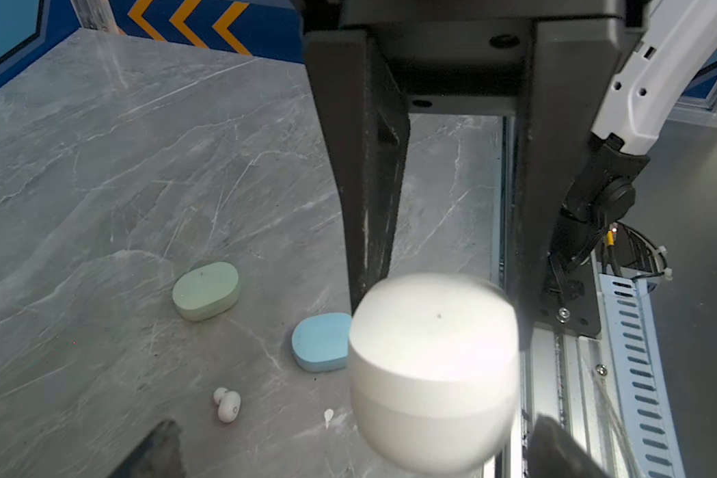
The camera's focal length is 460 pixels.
1. How far are the pincers' tips from the pale green case at <206, 290>? [cm] No need to be exact.
Roughly 35 cm.
2. How far ahead, along the approach direction, is the blue case at <320, 341> from the gripper fingers? [cm] No need to be exact.
Something like 23 cm.
3. Lateral offset, tool tip to the blue case at <320, 341>? [cm] No need to be exact.
Approximately 3 cm to the left.
